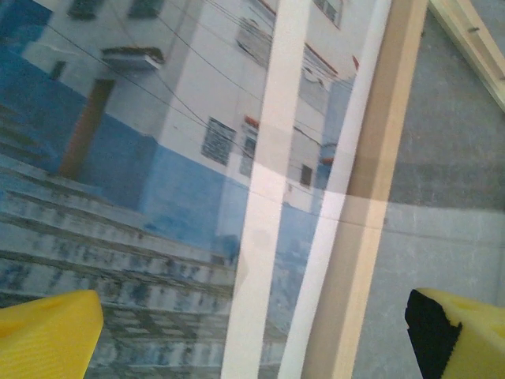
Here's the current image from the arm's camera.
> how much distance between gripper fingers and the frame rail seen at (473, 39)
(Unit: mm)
About 359 mm.
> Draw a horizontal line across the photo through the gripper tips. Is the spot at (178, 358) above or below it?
The spot at (178, 358) appears below the gripper tips in the photo.
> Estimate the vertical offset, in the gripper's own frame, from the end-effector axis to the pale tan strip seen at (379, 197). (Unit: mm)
It's 21 mm down.
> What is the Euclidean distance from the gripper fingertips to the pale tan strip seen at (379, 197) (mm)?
I estimate 143 mm.
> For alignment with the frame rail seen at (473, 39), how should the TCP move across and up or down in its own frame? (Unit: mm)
Move the gripper 218 mm right and 73 mm up.
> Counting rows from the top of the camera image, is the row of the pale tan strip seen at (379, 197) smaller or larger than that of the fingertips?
The row number is smaller for the pale tan strip seen at (379, 197).
